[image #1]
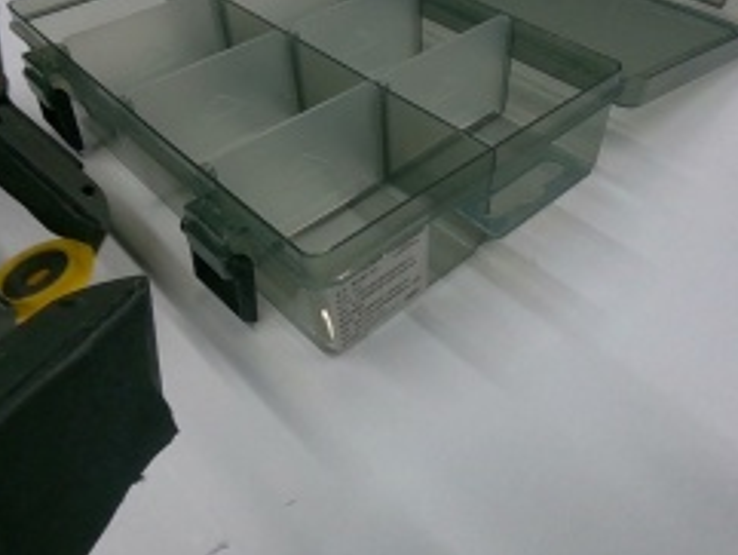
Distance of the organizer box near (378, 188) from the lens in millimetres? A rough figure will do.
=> 233 mm.
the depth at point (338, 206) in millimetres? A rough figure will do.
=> Estimated at 228 mm.
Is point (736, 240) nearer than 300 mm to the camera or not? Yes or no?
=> yes
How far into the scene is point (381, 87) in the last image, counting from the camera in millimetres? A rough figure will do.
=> It's 207 mm away.
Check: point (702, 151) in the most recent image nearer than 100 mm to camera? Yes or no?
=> no
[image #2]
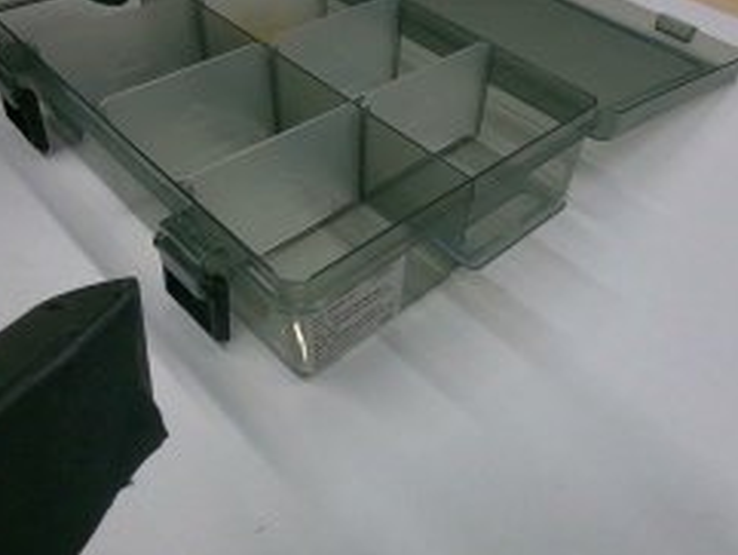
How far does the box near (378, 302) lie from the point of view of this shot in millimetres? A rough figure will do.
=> I'd say 187 mm.
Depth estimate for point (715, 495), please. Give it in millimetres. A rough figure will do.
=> That's 167 mm.
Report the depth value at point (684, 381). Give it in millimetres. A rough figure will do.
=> Its depth is about 190 mm.
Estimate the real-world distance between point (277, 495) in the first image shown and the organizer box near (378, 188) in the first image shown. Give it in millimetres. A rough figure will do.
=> I'd say 112 mm.
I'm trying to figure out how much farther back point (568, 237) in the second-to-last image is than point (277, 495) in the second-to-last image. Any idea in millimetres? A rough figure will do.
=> 53 mm farther.
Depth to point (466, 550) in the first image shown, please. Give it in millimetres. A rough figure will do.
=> Maybe 151 mm.
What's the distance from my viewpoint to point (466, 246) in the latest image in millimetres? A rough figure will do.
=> Approximately 178 mm.
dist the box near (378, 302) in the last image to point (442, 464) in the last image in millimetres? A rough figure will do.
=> About 47 mm.
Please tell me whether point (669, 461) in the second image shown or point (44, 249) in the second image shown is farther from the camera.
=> Point (44, 249) in the second image shown, it's more distant.
